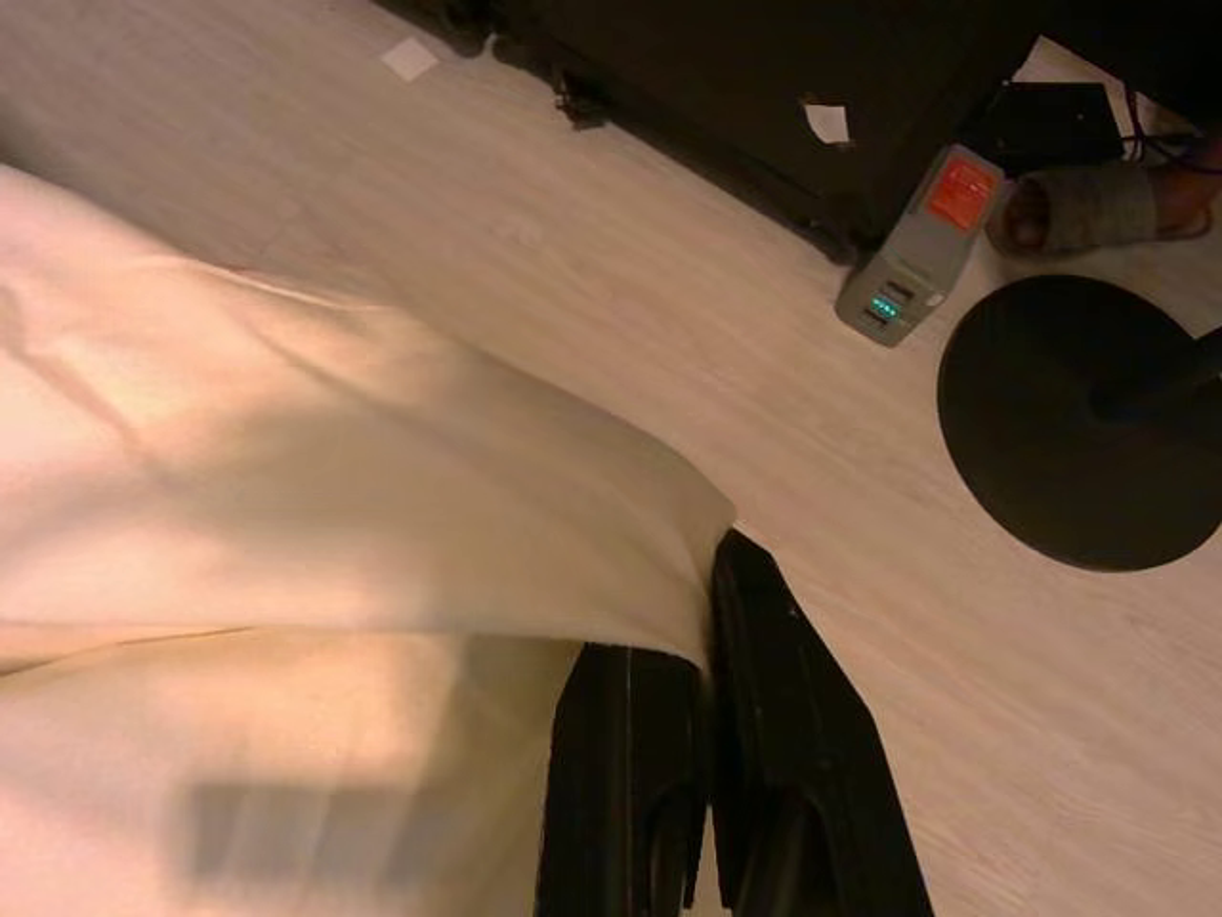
How wide must the gripper open to fit around the orange label? Measure in cm. Roughly is fine. Digits only.
Answer: 5
Along the viewing direction, how far away is the orange label? Measure in cm. Roughly is fine. Digits only.
Answer: 71
